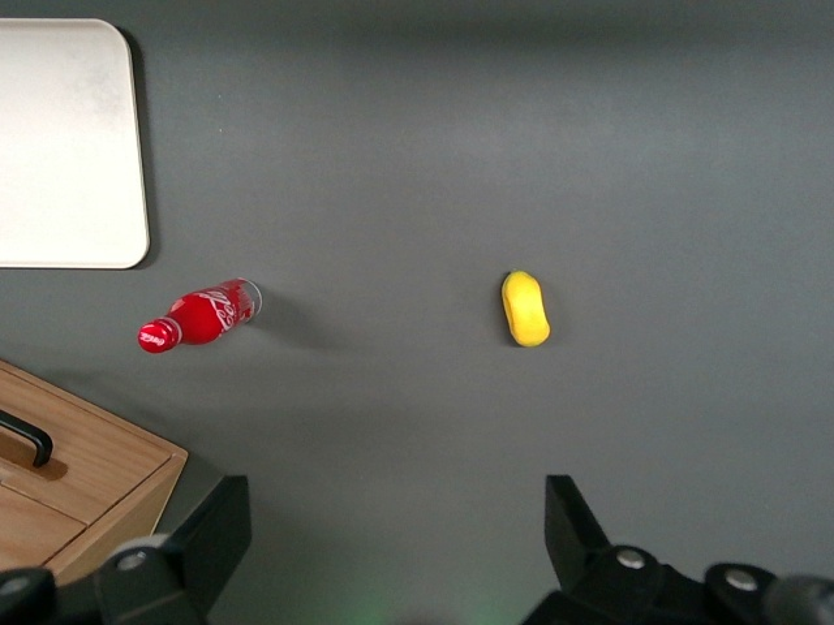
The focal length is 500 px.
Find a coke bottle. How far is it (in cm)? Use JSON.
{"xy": [203, 313], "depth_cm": 46.7}
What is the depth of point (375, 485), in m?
0.634
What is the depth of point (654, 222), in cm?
57.1
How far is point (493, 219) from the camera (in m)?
0.572
